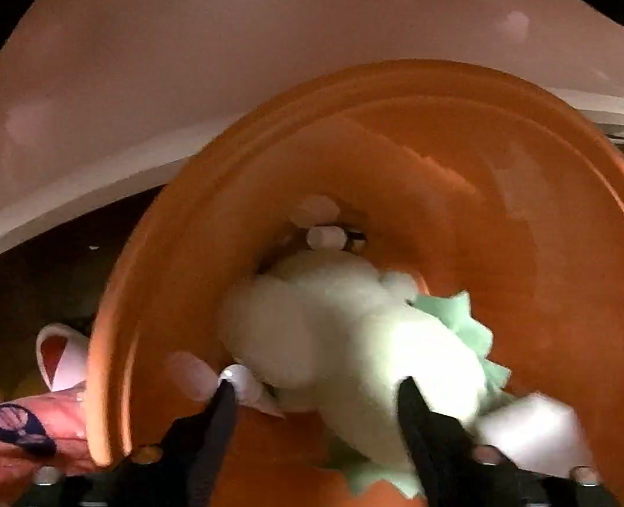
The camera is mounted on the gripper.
[request] closest to cam between the green jagged-edged scrap @ (462,318) and the orange bin @ (520,202)?
[reply] orange bin
[request] Find the depth of the point at (121,313). Measure in centimetres.
[reply] 7.8
[request] How far is the point at (600,192) located from the orange bin @ (520,202) in centimetres?
[reply] 4.7
[request] What is the Euclidean distance between the green jagged-edged scrap @ (462,318) and the point at (121,313) in centimetres?
[reply] 19.1
[request] Is the point at (602,468) more distant from the camera than 5 cm? Reply YES or NO.
[reply] YES
[request] Measured from the camera, is the point at (135,259) farther than the point at (620,214)? Reply YES or NO.
[reply] NO
[request] Can you tell how far the point at (600,192) is from the camera in centimetres?
[reply] 10.2
[request] Is the point at (147,394) nearer to the point the photo was taken from than the point at (38,429)? Reply YES or NO.
[reply] YES
